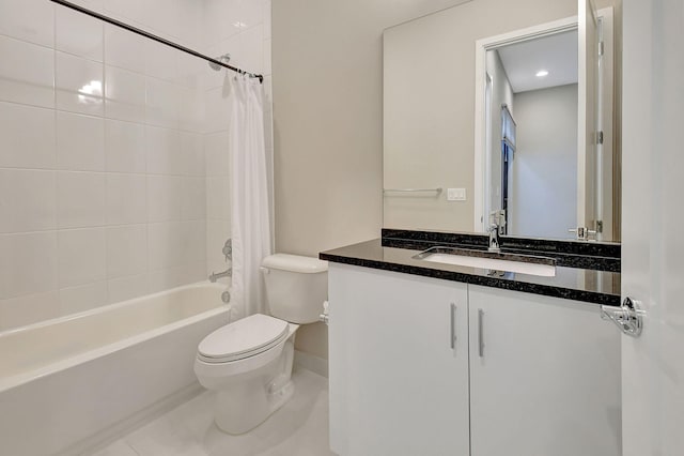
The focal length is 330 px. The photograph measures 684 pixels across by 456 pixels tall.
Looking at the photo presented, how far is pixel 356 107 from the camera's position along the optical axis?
1.88 meters

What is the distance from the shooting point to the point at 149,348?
5.45 ft

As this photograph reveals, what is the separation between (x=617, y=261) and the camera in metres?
1.15

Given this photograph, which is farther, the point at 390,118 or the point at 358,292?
the point at 390,118

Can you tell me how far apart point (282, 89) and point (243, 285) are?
1.30m

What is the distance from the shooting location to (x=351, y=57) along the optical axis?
188 centimetres

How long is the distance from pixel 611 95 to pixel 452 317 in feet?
3.30

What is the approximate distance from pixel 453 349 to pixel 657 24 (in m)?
0.88

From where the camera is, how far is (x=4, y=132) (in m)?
1.69

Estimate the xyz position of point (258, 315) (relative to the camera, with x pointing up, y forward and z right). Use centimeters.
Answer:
(-50, 191, -48)

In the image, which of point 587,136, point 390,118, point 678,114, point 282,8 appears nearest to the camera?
point 678,114

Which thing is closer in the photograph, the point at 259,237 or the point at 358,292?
the point at 358,292

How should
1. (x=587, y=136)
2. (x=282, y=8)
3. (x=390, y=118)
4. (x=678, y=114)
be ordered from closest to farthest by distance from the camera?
(x=678, y=114)
(x=587, y=136)
(x=390, y=118)
(x=282, y=8)

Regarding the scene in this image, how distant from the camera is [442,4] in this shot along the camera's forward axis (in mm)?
1593

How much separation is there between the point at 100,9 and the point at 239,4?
2.78ft

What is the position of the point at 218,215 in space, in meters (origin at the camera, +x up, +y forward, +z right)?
(0.10, 2.62, -0.97)

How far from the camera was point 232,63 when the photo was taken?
8.00ft

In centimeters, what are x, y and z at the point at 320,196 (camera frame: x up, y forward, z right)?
(20, 207, -14)

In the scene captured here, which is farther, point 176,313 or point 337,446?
point 176,313

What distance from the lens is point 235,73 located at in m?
2.19

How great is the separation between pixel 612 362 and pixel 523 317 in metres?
0.21

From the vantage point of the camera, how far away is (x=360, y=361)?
1262 millimetres

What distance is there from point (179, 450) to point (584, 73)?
2.29m
